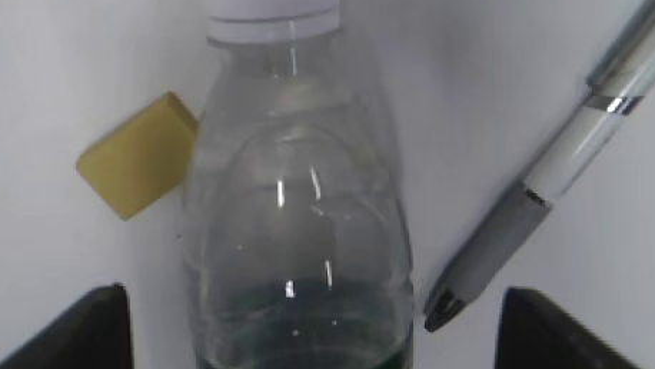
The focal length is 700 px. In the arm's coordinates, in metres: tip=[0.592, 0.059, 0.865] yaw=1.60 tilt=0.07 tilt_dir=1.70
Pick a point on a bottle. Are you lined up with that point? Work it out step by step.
Bottle: pixel (299, 258)
Going straight down, the gripper lands at: (295, 225)
Error right in the picture ≈ 0.001 m
Error up in the picture ≈ -0.006 m
Picture right, in the arm's axes = (cos(yaw), sin(yaw)) = (cos(1.60), sin(1.60)) = (-0.029, 1.000)
Picture up, in the arm's axes = (-sin(yaw), cos(yaw)) = (-1.000, -0.029)
Move = error right × picture right + error up × picture up = 0.001 × (-0.029, 1.000) + (-0.006) × (-1.000, -0.029) = (0.006, 0.001) m
Target = tip + move = (0.592, 0.059) + (0.006, 0.001) = (0.598, 0.060) m
Length of the move = √(0.006² + 0.001²) = 0.006 m
Lined up (within 0.02 m)? 0.006 < 0.02, so yes
